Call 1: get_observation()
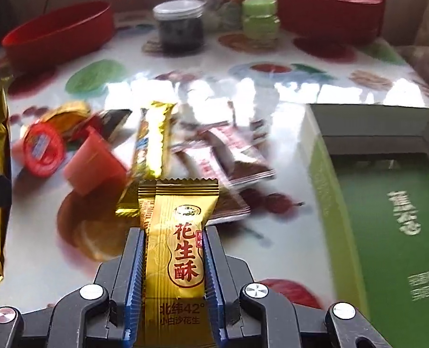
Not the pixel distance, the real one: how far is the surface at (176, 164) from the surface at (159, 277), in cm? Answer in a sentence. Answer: distance from the surface at (176, 164) to the surface at (159, 277) is roughly 13.4cm
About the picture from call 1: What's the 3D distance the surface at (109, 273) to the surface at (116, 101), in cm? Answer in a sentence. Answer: The distance from the surface at (109, 273) to the surface at (116, 101) is 25.2cm.
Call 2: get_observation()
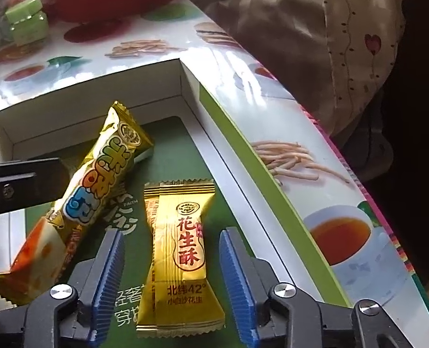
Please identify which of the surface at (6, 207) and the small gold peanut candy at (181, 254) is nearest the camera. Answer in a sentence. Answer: Between the surface at (6, 207) and the small gold peanut candy at (181, 254), the one more in the foreground is the surface at (6, 207).
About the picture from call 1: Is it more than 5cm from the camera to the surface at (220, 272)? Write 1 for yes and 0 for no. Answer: 1
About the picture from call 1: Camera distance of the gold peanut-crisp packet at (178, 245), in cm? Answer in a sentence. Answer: The distance from the camera to the gold peanut-crisp packet at (178, 245) is 10.9cm.
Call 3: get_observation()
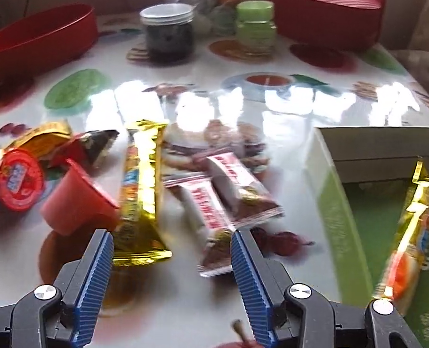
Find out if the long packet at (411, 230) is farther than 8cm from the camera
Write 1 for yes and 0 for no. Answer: 1
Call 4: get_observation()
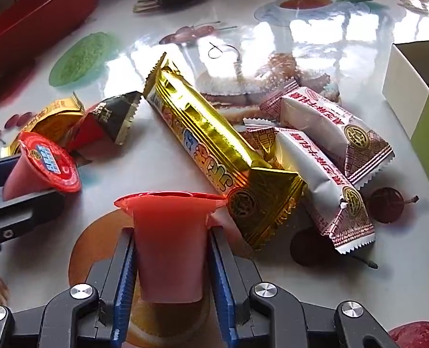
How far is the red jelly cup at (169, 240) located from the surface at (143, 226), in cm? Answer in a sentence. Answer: The distance from the red jelly cup at (169, 240) to the surface at (143, 226) is 1.1cm.
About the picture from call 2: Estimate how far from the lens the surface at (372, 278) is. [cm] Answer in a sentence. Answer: The camera sees the surface at (372, 278) at a depth of 13.8cm.
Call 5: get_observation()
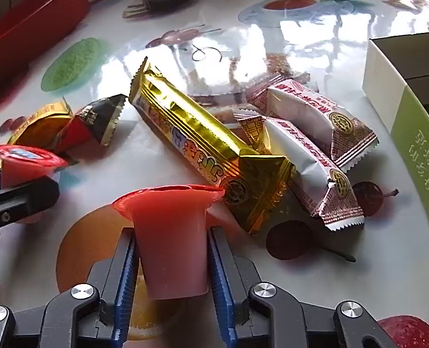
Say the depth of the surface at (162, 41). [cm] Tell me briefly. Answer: The surface at (162, 41) sits 23.9cm from the camera.
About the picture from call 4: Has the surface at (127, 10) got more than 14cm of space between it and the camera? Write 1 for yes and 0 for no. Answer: 1
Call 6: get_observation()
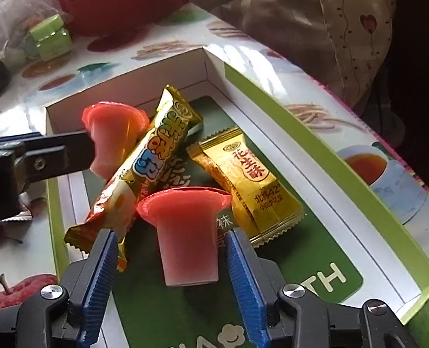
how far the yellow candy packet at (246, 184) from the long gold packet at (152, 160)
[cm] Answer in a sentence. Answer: In the real scene, the yellow candy packet at (246, 184) and the long gold packet at (152, 160) are separated by 5.7cm, point to point.
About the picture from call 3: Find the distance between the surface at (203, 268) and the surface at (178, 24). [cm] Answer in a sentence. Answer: Between the surface at (203, 268) and the surface at (178, 24), the distance is 30.0cm.
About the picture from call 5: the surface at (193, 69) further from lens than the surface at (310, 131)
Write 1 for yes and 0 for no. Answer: 1
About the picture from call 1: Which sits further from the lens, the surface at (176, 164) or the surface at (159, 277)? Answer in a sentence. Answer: When the surface at (159, 277) and the surface at (176, 164) are compared by camera distance, the farther is the surface at (176, 164).
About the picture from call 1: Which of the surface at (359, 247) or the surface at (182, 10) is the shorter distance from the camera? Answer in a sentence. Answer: In the depth comparison of the surface at (359, 247) and the surface at (182, 10), the closer one is the surface at (359, 247).
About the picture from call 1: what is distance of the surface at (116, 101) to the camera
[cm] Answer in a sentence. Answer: Along the camera's viewing axis, the surface at (116, 101) is 30.0cm out.
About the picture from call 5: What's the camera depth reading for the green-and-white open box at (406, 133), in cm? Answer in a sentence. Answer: Looking through the camera, the green-and-white open box at (406, 133) is about 12.0cm away.
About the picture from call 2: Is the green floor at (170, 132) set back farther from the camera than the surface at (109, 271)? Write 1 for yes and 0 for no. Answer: 1
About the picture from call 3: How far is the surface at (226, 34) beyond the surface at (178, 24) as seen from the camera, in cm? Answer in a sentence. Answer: The front-to-back separation from the surface at (178, 24) back to the surface at (226, 34) is 7.9cm.
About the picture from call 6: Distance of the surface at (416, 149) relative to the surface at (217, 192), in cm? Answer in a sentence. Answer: A straight line from the surface at (217, 192) to the surface at (416, 149) would be 82.8cm long.
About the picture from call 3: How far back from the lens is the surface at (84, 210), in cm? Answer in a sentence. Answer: The range from the camera to the surface at (84, 210) is 17.0cm.
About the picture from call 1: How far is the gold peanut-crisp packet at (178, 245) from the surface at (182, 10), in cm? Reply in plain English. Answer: Straight-line distance, the gold peanut-crisp packet at (178, 245) to the surface at (182, 10): 34.4cm.
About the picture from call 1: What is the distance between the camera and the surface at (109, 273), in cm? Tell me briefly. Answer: The surface at (109, 273) appears at a camera distance of 8.7cm.
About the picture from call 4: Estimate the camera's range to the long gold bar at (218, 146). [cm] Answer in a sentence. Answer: The picture puts the long gold bar at (218, 146) at a depth of 13.1cm.
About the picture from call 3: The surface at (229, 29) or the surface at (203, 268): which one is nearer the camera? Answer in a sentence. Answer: The nearer to the camera, of the surface at (229, 29) and the surface at (203, 268), is the surface at (203, 268).
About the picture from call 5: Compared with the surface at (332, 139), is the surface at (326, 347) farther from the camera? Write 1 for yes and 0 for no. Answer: 0
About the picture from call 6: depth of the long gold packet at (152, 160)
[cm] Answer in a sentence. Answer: The long gold packet at (152, 160) has a depth from the camera of 16.8cm.
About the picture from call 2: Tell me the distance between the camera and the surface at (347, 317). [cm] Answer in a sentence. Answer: The camera sees the surface at (347, 317) at a depth of 7.5cm.
